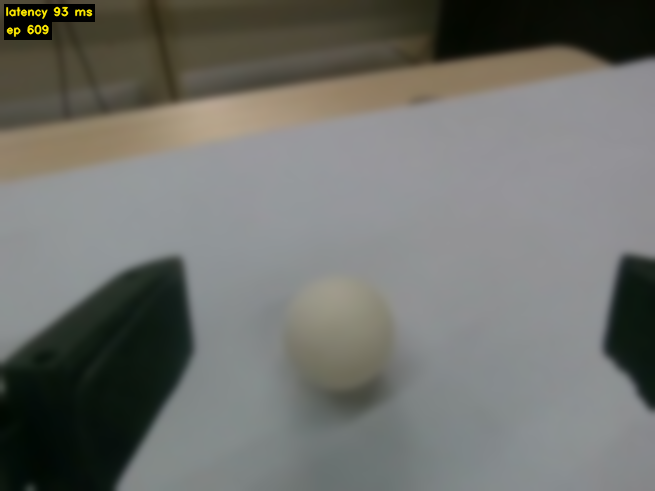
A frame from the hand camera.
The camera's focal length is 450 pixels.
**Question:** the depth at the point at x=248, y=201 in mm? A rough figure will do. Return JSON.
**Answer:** {"value_mm": 241}

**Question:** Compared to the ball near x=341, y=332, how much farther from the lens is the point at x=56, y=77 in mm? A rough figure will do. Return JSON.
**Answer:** {"value_mm": 1064}

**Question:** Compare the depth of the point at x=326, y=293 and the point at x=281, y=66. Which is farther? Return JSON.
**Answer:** {"value": "point at x=281, y=66"}

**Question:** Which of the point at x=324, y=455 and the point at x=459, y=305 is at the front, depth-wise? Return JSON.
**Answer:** {"value": "point at x=324, y=455"}

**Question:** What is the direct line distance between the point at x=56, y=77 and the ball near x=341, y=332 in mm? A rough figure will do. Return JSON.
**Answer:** {"value_mm": 1370}

